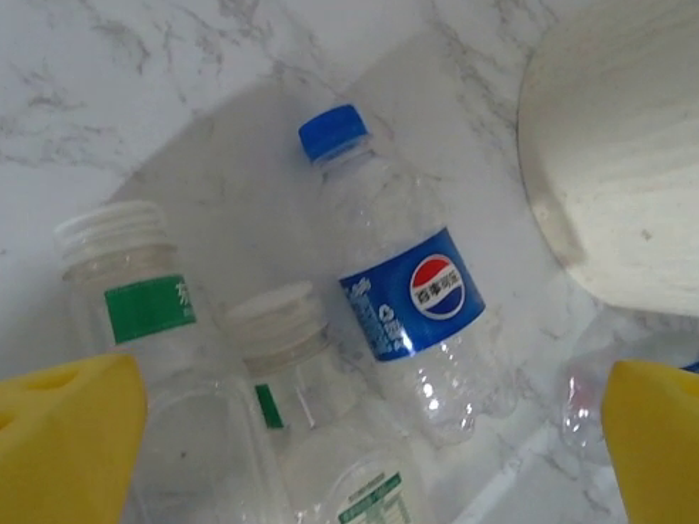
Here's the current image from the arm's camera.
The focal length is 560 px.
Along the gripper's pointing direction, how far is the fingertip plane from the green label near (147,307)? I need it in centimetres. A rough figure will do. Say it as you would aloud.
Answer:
Eight centimetres.
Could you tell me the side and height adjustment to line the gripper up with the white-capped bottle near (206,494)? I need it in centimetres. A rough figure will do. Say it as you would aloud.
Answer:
Left by five centimetres, down by ten centimetres.
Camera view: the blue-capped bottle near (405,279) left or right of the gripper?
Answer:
Right.
